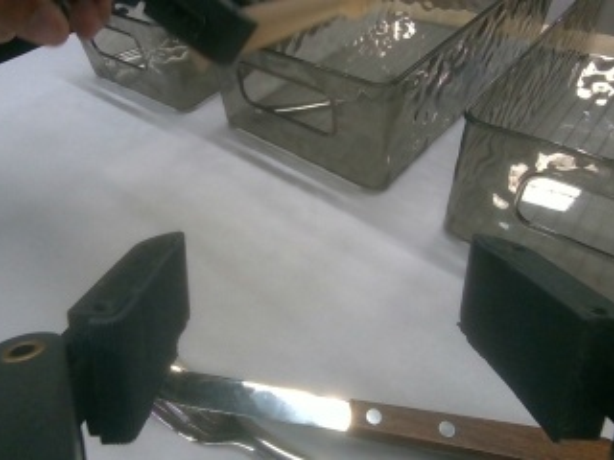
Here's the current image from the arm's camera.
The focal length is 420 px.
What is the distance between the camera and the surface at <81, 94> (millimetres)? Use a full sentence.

Looking through the camera, the surface at <81, 94> is about 391 millimetres away.

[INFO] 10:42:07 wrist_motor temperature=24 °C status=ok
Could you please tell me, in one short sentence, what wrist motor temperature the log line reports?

The log line reports a wrist motor temperature of 24 °C.

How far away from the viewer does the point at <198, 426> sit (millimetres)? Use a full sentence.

The point at <198, 426> has a depth from the camera of 179 millimetres.

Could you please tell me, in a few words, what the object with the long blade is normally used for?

Cutting food.

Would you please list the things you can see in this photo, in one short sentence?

I can see three clear grey bins, a knife with a wooden handle, some shiny metal cutlery, dark gripper fingers, part of a hand and a tan item held above a white surface.

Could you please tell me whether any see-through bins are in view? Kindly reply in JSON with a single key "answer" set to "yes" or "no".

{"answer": "yes"}

